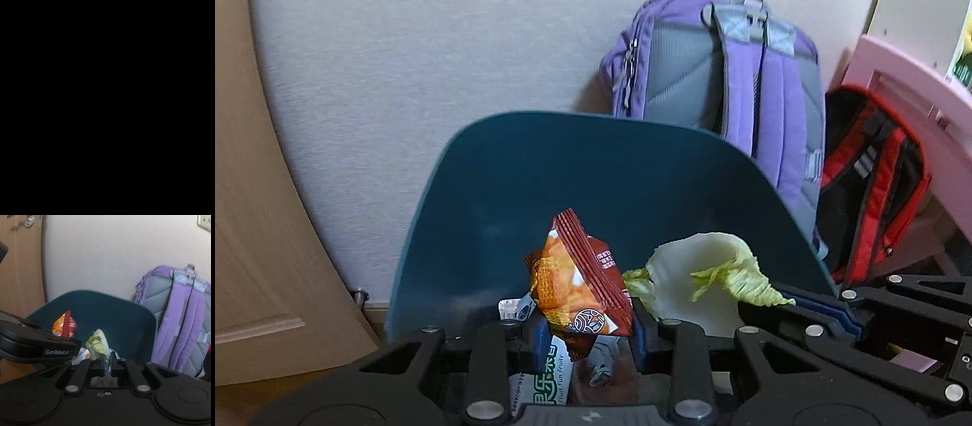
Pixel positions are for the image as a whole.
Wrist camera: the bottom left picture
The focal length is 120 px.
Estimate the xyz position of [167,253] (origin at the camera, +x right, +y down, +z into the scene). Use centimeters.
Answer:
(22.9, -25.8, 35.9)

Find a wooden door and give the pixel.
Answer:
(13, 263)

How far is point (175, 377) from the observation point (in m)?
0.059

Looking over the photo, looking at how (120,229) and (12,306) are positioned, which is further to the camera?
(12,306)

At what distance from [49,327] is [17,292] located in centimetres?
48.8

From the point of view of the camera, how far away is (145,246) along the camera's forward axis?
375 mm

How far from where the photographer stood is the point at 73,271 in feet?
1.714

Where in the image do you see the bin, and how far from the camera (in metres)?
[118,319], 0.305 metres

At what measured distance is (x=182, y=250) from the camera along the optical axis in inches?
12.93

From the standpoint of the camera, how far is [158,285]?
1.138 ft

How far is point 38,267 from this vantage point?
1.522 ft

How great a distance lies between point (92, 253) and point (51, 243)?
231mm

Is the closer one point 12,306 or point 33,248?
point 33,248

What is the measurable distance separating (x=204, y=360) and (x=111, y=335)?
394mm

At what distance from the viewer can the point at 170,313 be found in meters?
0.307

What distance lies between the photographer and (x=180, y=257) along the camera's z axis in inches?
13.63

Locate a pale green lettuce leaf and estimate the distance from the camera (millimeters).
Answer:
(98,343), 137 millimeters

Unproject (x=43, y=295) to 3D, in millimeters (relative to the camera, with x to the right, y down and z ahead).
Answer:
(-328, -133, 566)

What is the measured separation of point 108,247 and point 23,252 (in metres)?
0.393

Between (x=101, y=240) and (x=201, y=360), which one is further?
(x=101, y=240)
